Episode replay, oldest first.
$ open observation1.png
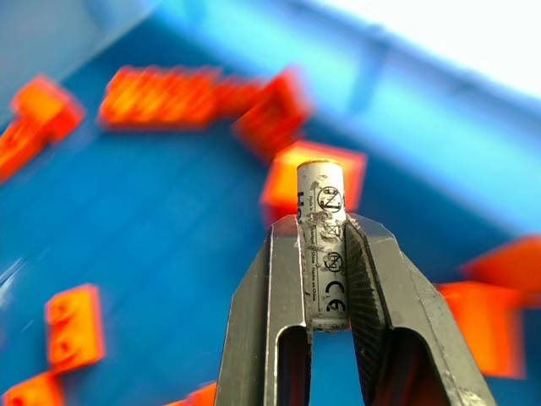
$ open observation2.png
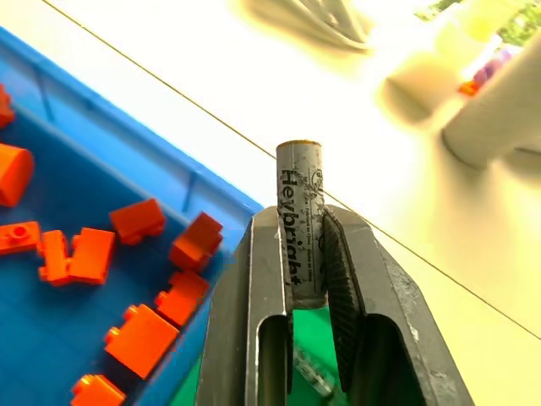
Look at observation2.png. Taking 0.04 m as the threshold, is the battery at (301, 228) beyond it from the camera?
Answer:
yes
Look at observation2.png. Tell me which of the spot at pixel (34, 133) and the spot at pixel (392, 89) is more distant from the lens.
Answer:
the spot at pixel (392, 89)
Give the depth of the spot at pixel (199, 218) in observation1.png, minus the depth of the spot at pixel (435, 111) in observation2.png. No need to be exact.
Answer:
-0.27 m
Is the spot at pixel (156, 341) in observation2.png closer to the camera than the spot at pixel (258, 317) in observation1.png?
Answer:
no
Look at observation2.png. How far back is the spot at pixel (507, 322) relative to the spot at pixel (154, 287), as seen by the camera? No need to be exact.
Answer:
0.10 m
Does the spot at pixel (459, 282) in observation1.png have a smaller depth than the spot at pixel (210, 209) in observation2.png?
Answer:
yes
